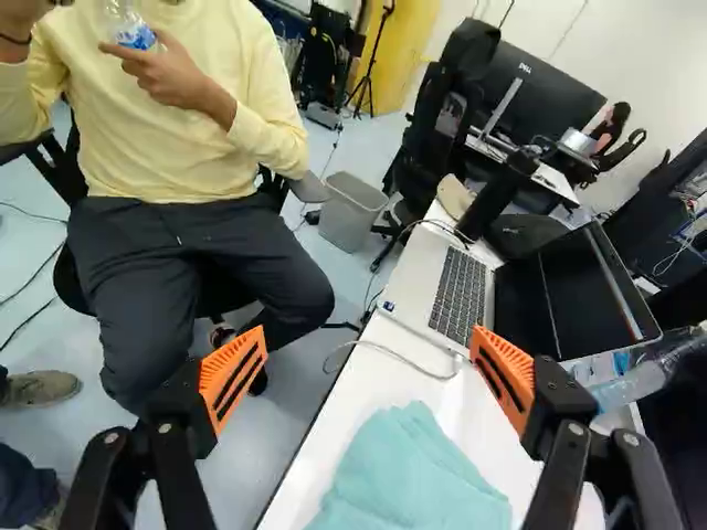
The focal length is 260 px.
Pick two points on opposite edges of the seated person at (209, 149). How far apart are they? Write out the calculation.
True span ≈ 54.7 cm
Edge pixels: (72, 207), (297, 112)
Apparent span = √((297 - 72)² + (207 - 112)²) = 244 px
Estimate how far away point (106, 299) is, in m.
0.487
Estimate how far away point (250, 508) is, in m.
0.787
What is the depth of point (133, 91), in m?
0.455
